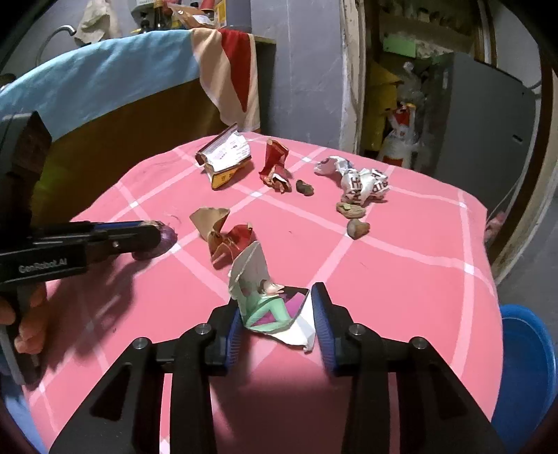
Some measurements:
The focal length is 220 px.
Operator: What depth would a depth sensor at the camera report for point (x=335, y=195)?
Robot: 8.5 in
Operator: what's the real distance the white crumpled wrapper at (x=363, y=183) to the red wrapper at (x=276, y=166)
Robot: 3.8 in
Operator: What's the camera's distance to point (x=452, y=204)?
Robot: 6.9 in
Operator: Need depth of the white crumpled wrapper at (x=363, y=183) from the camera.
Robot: 7.4 in
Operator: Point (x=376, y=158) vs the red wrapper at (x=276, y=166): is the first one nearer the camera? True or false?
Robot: false
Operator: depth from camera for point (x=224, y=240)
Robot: 5.6 in
